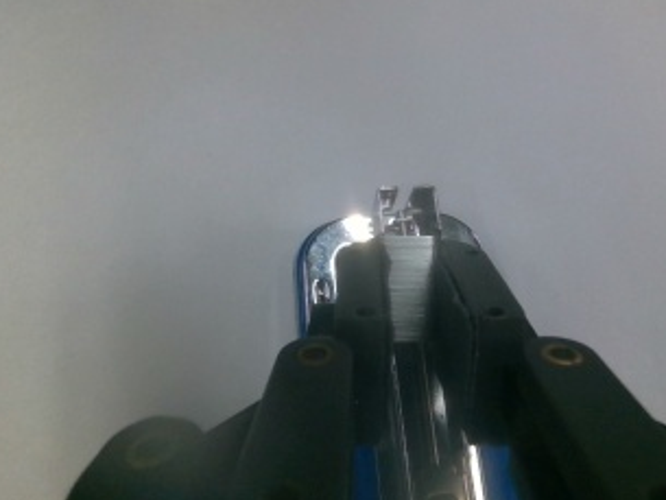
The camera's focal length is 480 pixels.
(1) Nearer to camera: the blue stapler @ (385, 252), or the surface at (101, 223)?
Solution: the blue stapler @ (385, 252)
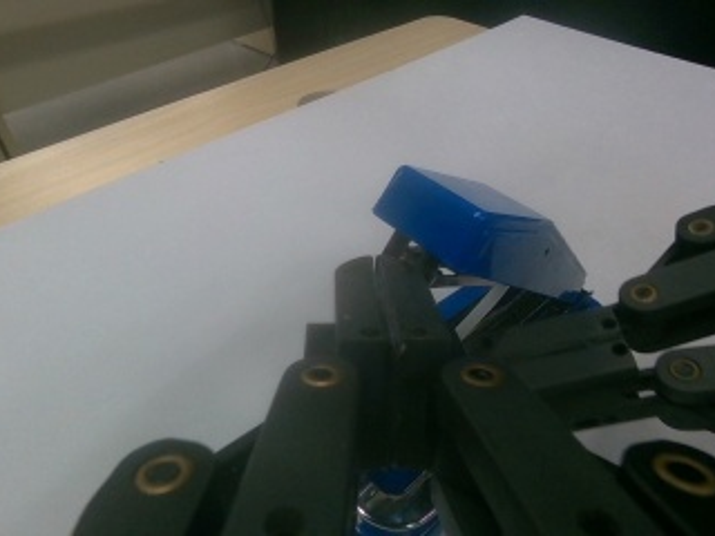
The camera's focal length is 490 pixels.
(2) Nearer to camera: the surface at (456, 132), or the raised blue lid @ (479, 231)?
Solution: the raised blue lid @ (479, 231)
